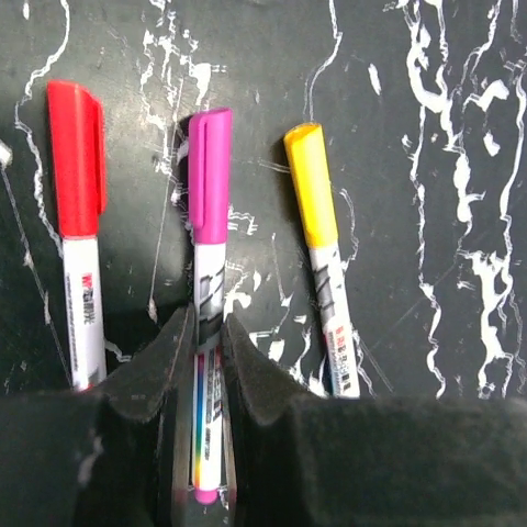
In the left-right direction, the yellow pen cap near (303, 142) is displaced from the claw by 3.1 cm right.
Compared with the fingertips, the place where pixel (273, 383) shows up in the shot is lower.
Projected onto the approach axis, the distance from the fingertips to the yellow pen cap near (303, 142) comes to 3.9 cm.
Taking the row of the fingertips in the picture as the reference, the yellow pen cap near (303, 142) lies above it.
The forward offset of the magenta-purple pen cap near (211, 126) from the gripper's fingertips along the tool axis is 2.8 cm.
